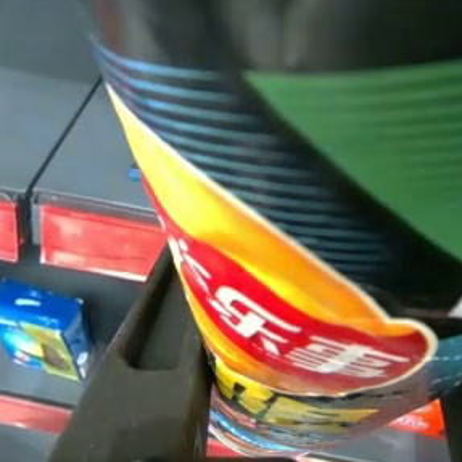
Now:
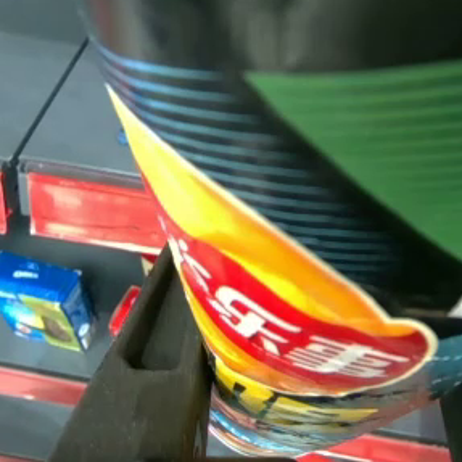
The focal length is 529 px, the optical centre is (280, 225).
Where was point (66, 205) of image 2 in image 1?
[74, 234]
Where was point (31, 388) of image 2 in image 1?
[26, 417]
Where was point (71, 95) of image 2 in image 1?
[84, 132]
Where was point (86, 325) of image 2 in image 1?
[84, 354]
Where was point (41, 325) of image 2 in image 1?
[40, 353]
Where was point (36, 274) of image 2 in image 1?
[38, 302]
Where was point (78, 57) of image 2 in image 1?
[91, 95]
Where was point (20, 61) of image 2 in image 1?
[36, 99]
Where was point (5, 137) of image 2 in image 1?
[19, 171]
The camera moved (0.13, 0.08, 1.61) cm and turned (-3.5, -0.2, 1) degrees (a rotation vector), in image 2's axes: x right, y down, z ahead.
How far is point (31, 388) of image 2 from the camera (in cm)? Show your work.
In image 1: (26, 417)
Lens distortion: small
With the camera's turn undone = (26, 417) rotated by (3.5, 0.2, -1) degrees = (36, 385)
Shift in x = 36 − 31 = 5 px, too small to triangulate
Depth ≈ 73.4 cm
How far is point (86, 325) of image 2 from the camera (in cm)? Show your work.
In image 1: (84, 354)
Lens distortion: small
With the camera's turn undone = (84, 354) rotated by (3.5, 0.2, -1) degrees = (91, 323)
Shift in x = 91 − 86 = 5 px, too small to triangulate
Depth ≈ 70.9 cm
